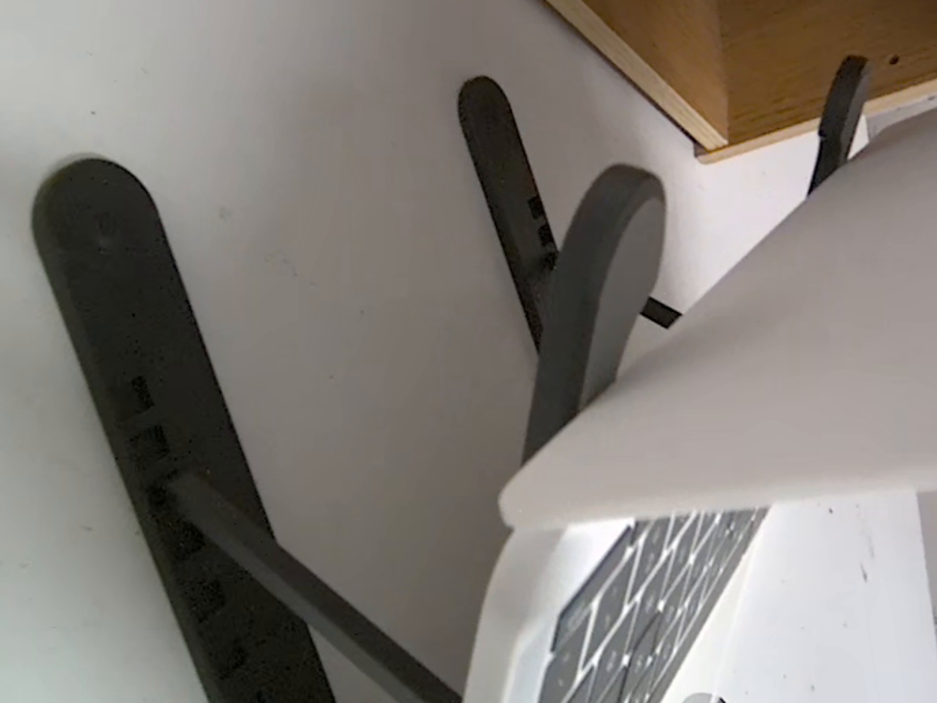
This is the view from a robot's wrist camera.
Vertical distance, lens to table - 0.187 metres
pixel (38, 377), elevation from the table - 0.000 metres
